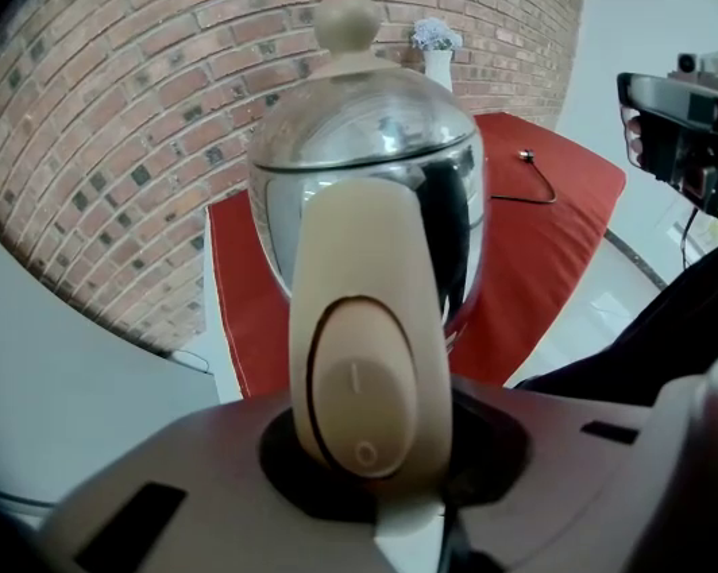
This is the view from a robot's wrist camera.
The spot at column 549, row 282 appears at a camera distance of 20.0cm.
The camera's distance to the spot at column 226, row 299 comes out to 28.5cm.
Looking at the spot at column 463, row 86 and the spot at column 379, row 438, the one further back is the spot at column 463, row 86.
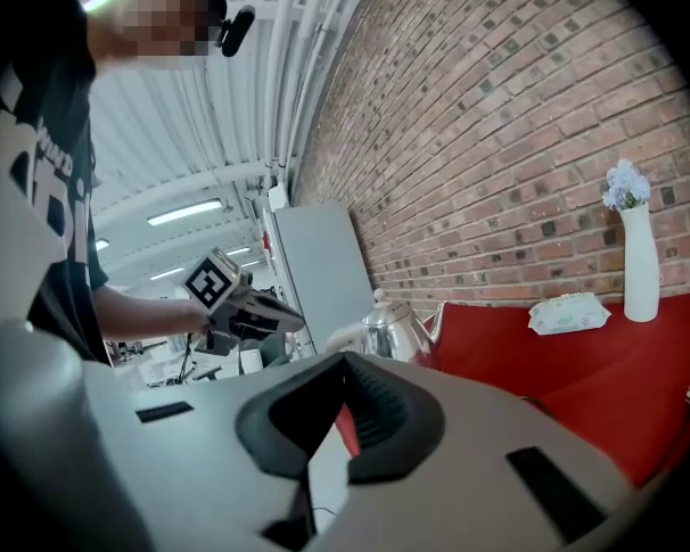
The spot at column 409, row 153 appears at a camera distance of 63.5cm.
The camera's distance to the spot at column 326, row 230 comes out to 107.9cm.
Looking at the spot at column 395, row 266 and the spot at column 411, row 129, the one further back is the spot at column 395, row 266.
